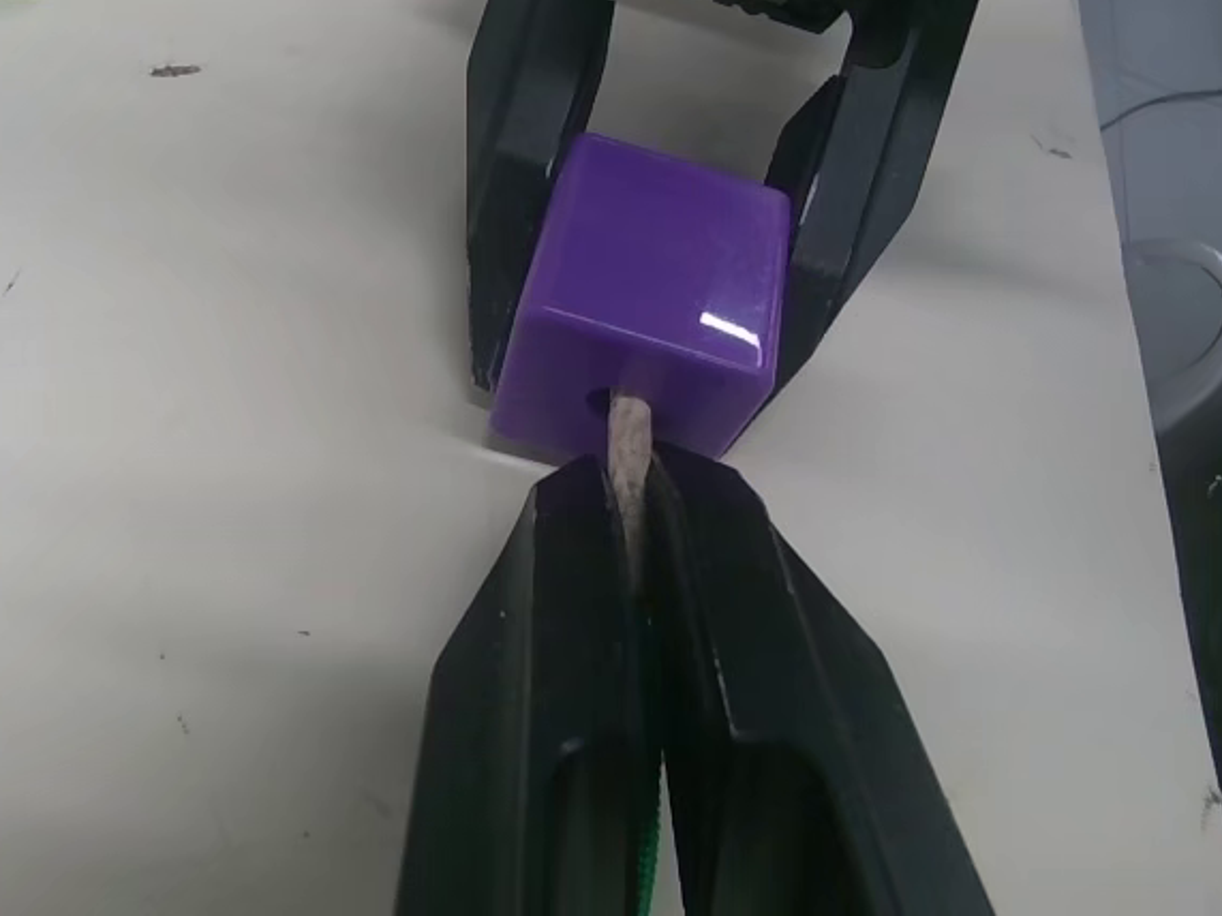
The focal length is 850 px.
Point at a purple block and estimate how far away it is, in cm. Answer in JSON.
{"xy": [655, 304], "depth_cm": 9.1}
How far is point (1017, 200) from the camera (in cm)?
13.7
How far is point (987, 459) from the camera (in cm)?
11.3
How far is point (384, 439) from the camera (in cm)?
10.5
